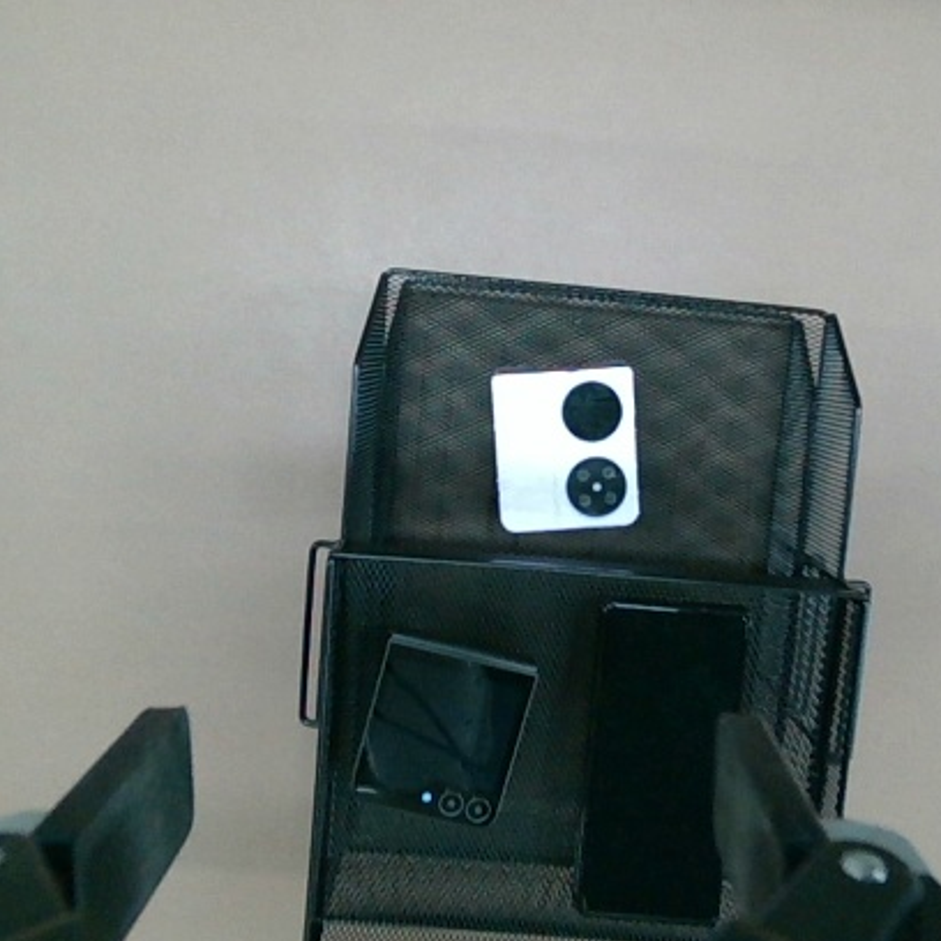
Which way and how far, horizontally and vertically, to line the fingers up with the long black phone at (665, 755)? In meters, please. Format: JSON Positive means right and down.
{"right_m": 0.087, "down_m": 0.151}
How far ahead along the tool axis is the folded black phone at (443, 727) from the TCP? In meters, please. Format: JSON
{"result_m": 0.244}
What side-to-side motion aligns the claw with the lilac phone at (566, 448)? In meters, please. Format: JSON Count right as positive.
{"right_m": 0.038}
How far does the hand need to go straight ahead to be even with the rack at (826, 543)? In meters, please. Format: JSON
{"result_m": 0.287}
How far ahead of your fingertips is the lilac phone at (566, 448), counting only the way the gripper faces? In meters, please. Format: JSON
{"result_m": 0.308}
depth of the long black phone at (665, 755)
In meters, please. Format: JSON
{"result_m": 0.454}
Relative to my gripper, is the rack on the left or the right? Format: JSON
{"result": "right"}
